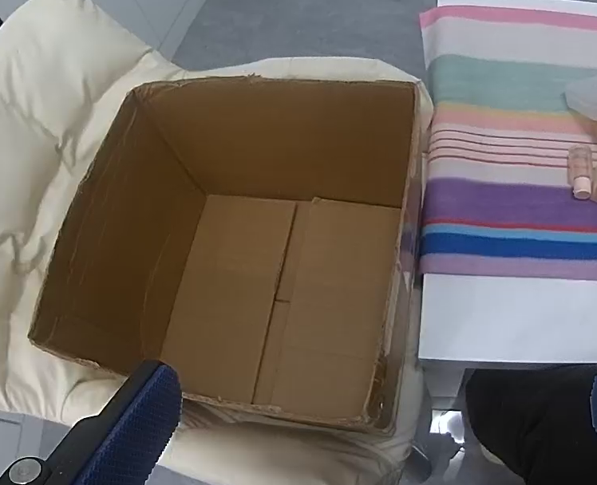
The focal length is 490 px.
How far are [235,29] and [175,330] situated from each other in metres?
1.139

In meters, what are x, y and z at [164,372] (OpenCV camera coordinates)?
(-0.033, 0.031, 0.111)

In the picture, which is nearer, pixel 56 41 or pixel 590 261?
pixel 590 261

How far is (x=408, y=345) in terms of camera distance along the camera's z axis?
48.9 centimetres

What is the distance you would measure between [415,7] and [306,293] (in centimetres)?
107.2

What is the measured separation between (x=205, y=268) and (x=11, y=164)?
0.917 feet

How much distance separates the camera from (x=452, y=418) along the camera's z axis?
83.8 centimetres

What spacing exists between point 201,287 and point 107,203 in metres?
0.176

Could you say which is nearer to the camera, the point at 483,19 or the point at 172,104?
the point at 172,104

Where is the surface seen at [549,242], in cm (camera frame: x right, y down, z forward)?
(26.5, 0.1, 47.2)

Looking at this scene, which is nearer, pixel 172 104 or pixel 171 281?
pixel 172 104

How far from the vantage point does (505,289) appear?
468 millimetres

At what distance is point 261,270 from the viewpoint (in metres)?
0.589

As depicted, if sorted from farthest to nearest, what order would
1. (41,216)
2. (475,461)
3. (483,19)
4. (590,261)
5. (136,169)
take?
(475,461) > (483,19) > (41,216) > (136,169) > (590,261)

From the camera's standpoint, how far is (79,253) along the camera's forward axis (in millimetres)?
441

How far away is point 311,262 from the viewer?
577 millimetres

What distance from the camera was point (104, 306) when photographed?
48.5 centimetres

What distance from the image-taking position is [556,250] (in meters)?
0.467

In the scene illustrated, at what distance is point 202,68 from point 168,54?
0.457ft

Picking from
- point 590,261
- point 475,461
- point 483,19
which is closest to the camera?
point 590,261

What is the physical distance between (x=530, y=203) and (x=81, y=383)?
0.535 metres

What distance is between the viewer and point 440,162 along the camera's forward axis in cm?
54.0

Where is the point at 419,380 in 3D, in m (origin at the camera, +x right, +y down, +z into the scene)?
(0.131, 0.155, 0.519)
